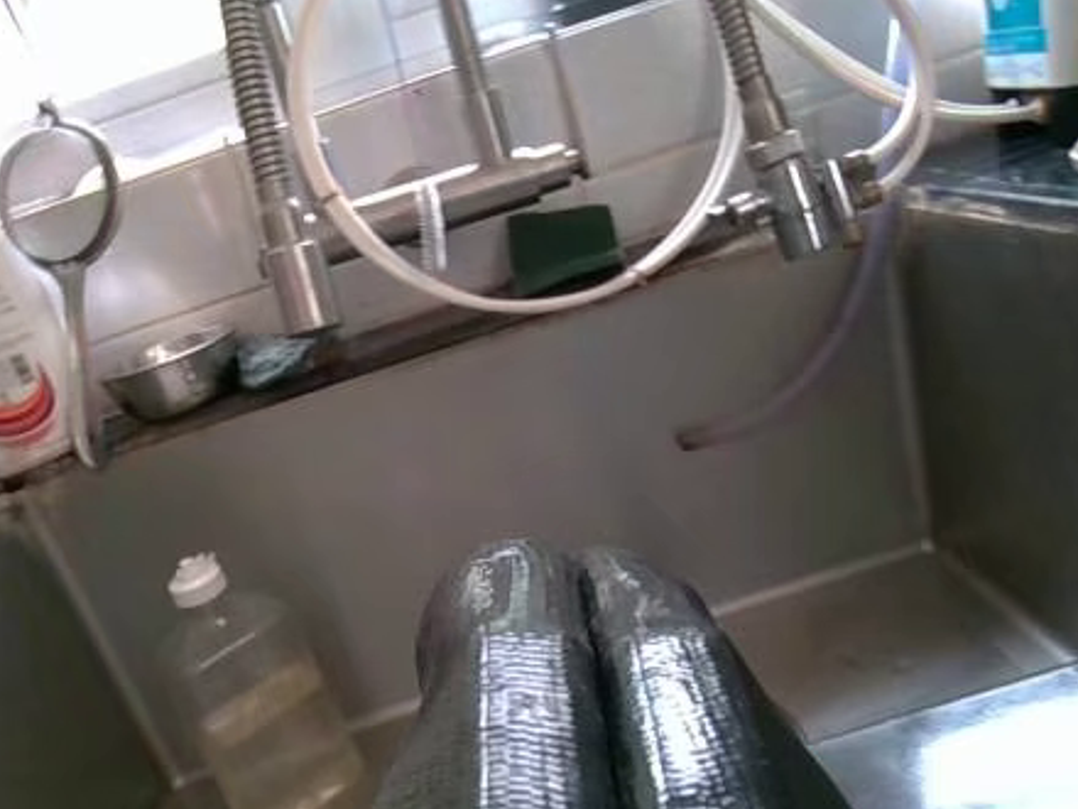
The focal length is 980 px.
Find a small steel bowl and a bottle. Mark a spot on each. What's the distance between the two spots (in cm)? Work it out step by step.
Small steel bowl: at (177, 376), depth ≈ 55.7 cm
Bottle: at (248, 682), depth ≈ 54.4 cm
Offset in the image plane ≈ 17.8 cm
Depth offset = 55.7 - 54.4 = 1.3 cm
Distance = √(offset in the image plane² + depth offset²) = √(17.8² + 1.3²) = 17.8 cm
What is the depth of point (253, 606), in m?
0.546
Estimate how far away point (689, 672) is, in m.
0.068
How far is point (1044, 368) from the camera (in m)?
0.433
